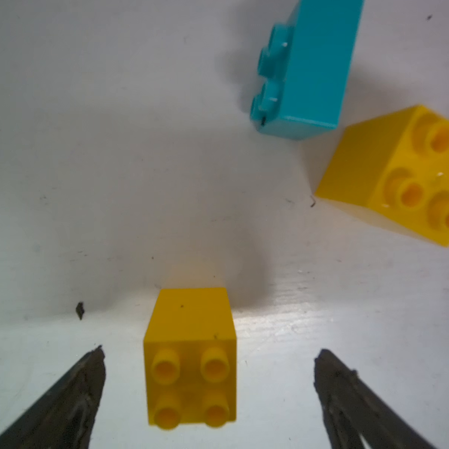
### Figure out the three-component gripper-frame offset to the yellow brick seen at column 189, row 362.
7 mm to the left, then 10 mm up, then 7 mm back

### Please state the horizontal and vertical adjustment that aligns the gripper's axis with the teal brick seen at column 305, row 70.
30 mm to the right, then 92 mm up

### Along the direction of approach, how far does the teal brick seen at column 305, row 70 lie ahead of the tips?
Around 28 mm

